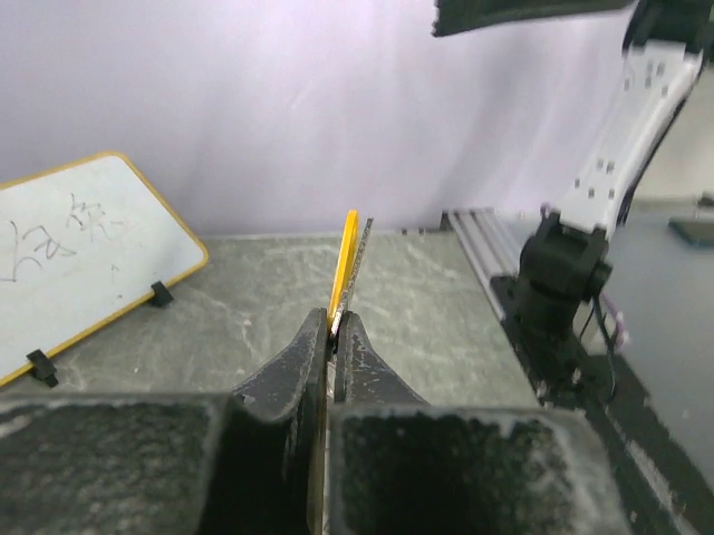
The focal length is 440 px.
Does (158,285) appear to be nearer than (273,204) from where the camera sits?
Yes

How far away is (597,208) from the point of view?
1.427 feet

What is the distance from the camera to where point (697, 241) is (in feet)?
2.318

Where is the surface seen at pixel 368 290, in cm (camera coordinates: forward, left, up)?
(60.2, -1.8, -2.7)

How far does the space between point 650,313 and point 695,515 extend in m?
0.282

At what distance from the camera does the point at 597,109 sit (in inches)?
26.95

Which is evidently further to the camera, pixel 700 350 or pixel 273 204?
pixel 273 204

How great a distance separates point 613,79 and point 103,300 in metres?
0.777

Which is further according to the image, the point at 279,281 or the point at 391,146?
the point at 391,146

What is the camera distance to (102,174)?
0.585 meters

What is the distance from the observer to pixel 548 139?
0.709 meters

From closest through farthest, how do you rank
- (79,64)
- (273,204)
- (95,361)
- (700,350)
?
(95,361) < (700,350) < (79,64) < (273,204)

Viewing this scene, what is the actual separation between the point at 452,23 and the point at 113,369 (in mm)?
494

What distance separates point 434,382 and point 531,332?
5.74 inches

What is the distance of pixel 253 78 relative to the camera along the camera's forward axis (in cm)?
61.4

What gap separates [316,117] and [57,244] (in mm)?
383

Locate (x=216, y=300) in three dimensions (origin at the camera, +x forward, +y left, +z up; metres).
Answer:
(0.576, 0.183, -0.039)

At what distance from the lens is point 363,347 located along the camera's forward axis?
0.108 meters

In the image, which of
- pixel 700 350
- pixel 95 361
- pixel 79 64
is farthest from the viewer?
pixel 79 64

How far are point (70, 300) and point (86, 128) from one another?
0.948 ft

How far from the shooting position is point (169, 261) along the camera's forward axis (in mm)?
575

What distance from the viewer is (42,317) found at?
0.474 m

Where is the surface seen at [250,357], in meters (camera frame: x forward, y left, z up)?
(0.500, 0.121, -0.099)
